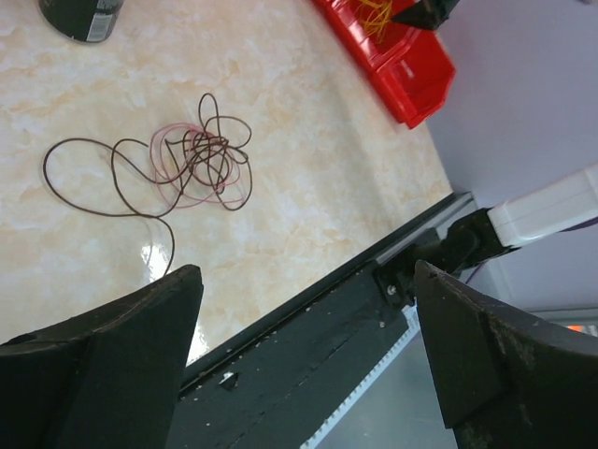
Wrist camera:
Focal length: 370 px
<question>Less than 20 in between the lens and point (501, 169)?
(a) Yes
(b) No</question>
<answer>b</answer>
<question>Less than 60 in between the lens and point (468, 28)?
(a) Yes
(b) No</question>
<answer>a</answer>
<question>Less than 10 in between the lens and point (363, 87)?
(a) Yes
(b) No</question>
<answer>b</answer>
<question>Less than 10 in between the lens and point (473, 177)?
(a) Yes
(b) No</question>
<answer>b</answer>
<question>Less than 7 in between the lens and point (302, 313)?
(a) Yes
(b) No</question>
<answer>b</answer>
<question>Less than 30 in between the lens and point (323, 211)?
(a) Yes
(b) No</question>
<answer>a</answer>
